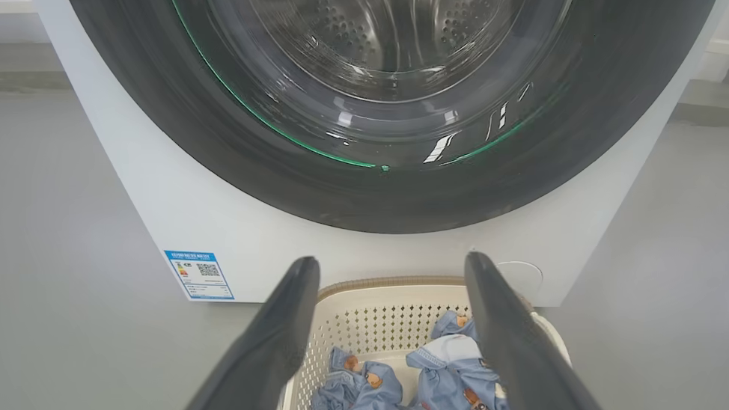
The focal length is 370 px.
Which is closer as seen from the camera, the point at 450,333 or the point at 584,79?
the point at 584,79

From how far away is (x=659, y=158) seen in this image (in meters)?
0.878

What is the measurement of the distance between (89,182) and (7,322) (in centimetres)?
35.1

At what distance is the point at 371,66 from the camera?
366mm

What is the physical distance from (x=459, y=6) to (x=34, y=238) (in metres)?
0.828

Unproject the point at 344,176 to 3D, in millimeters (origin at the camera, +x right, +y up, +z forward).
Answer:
(-19, 27, 362)

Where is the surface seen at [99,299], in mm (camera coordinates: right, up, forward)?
(-412, -148, 613)

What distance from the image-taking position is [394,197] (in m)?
0.368

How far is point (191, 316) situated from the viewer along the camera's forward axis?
0.588 meters

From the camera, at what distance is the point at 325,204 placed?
0.380 meters

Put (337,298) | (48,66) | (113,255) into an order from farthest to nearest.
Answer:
(48,66)
(113,255)
(337,298)

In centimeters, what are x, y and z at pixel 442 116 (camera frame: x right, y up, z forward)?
(7.6, 8.7, 35.9)

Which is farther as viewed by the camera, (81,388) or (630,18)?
(81,388)

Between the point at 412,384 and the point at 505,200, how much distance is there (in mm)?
271

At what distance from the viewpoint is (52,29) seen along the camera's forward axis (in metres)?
0.314

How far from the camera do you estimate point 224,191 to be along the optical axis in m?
0.426

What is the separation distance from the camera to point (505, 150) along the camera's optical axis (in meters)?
0.327

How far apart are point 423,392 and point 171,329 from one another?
1.239 ft

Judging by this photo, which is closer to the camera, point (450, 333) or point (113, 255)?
point (450, 333)

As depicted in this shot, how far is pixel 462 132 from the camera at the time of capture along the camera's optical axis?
346mm

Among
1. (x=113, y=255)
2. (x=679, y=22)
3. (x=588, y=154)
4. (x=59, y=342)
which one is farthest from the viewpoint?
(x=113, y=255)

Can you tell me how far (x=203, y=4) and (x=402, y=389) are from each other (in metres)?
0.458

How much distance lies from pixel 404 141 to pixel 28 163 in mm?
969
